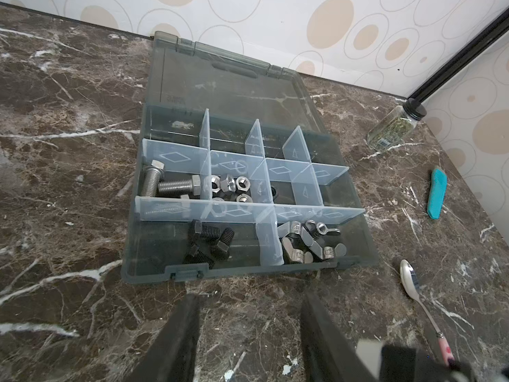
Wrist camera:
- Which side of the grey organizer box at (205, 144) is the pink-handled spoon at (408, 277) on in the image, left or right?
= right
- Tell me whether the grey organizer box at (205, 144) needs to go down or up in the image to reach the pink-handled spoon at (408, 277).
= down
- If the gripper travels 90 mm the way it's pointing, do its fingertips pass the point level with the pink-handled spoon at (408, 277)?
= no
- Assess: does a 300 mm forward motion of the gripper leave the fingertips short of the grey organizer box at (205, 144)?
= no
